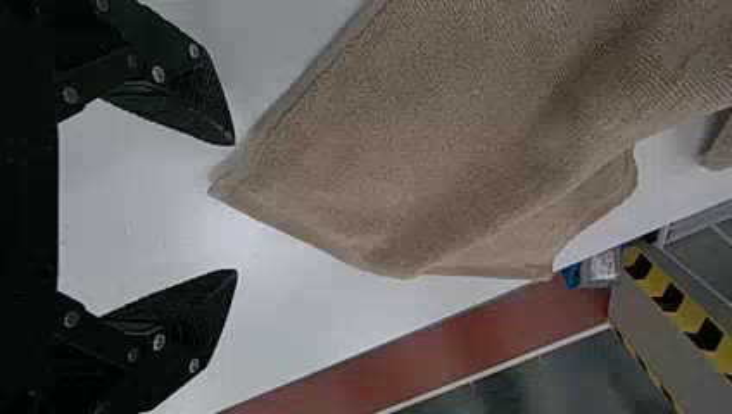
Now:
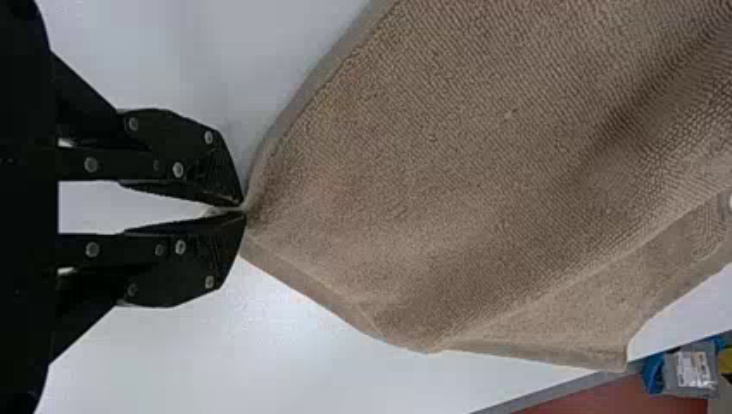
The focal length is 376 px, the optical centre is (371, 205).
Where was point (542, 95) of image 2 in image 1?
[503, 75]
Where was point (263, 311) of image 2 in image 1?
[269, 257]
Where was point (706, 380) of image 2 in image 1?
[612, 273]
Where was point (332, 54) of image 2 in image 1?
[332, 43]
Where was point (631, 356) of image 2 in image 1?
[555, 267]
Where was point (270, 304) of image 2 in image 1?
[275, 251]
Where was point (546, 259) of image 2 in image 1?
[500, 204]
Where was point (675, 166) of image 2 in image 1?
[597, 133]
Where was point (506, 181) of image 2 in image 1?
[471, 143]
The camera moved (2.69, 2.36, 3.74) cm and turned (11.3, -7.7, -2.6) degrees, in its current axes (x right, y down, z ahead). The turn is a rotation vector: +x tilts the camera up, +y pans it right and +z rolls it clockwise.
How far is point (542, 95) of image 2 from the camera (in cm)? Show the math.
Same point in image 1: (503, 75)
Lens distortion: small
With the camera's turn undone = (503, 75) rotated by (-11.3, 7.7, 2.6) degrees = (560, 156)
Parallax in y = 156 - 95 = 61 px
Pixels from centre = 156 - 205 = -49 px
Depth = (focal length · move down - pixels from centre · move ahead) / parallax = (376 · 2.36 - (-49) · 3.74) / 61 = (887.36 - (-183.26)) / 61 = 1070.62 / 61 = 17.6 cm
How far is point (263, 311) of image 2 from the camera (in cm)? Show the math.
Same point in image 1: (269, 257)
Lens distortion: small
With the camera's turn undone = (269, 257) rotated by (-11.3, 7.7, 2.6) degrees = (314, 329)
Parallax in x = 314 - 263 = 51 px
Pixels from centre = 314 - 371 = -57 px
Depth = (focal length · move right - pixels from centre · move ahead) / parallax = (376 · 2.69 - (-57) · 3.74) / 51 = (1011.44 - (-213.18)) / 51 = 1224.62 / 51 = 24.0 cm
